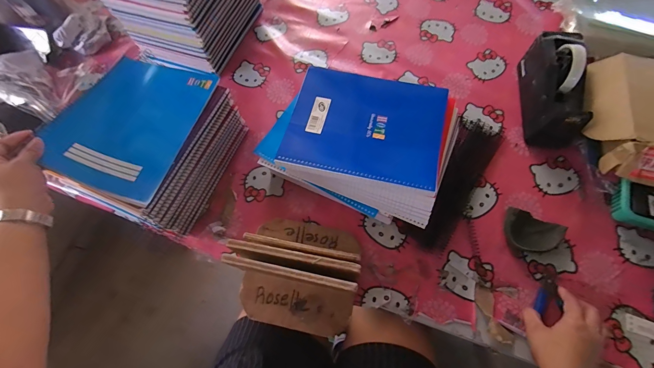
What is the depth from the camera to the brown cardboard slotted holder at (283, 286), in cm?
46.8
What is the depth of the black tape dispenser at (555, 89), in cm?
57.9
